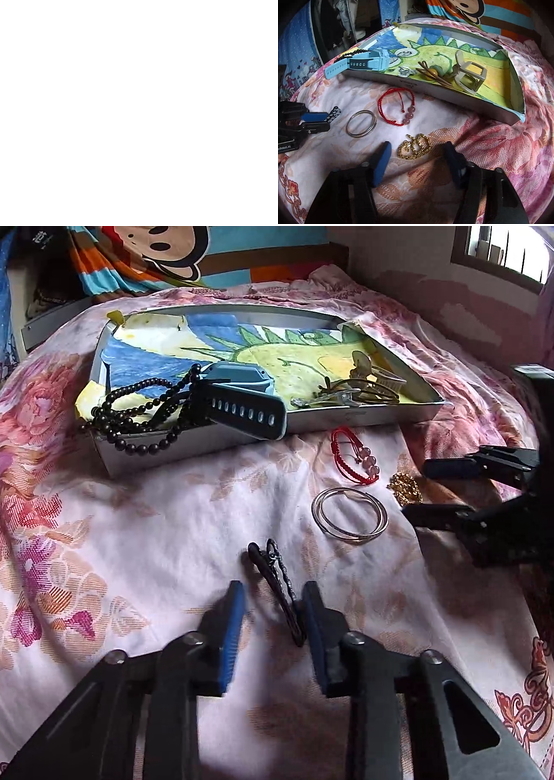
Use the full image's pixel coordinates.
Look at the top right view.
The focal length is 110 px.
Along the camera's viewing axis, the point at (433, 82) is 14.3cm out.
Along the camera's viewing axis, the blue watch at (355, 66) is 13.4cm out.
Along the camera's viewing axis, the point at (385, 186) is 7.2cm out.
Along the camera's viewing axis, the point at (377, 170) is 7.1cm out.
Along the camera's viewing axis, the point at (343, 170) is 6.4cm out.
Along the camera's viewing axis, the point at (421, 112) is 13.9cm out.
